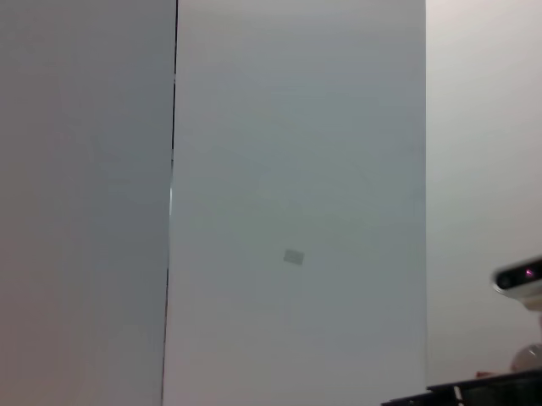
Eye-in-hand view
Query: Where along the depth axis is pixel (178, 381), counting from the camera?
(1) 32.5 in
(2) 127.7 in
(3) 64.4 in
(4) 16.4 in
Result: 1
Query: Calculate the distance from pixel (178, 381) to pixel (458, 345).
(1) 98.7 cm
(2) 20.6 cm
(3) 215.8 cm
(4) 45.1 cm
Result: 3
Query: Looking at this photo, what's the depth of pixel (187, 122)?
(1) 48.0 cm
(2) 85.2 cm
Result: 2
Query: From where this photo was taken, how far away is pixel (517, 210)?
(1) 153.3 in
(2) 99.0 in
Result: 2
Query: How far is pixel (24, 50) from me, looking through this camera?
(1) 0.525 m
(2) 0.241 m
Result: 1
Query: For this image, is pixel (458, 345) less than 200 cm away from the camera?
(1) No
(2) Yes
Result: 1
